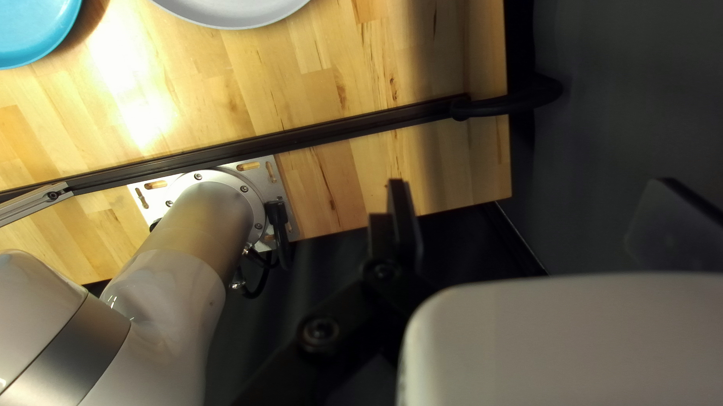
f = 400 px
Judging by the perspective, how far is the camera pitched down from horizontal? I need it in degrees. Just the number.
61
